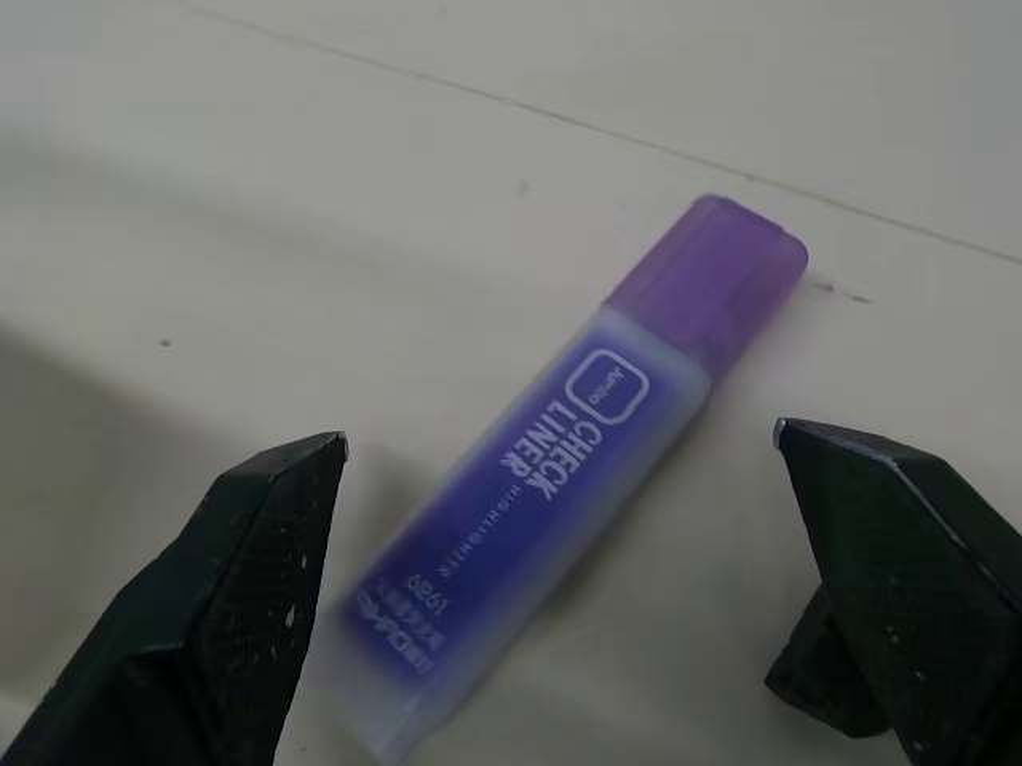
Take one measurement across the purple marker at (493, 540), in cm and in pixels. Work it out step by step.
Physical size: about 11.4 cm
Edge pixels: (346, 720), (760, 217)
Apparent size = sqrt((760 - 346)^2 + (720 - 217)^2) = 651 px
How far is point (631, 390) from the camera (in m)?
0.106
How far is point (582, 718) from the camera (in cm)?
9.6
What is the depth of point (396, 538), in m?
0.101
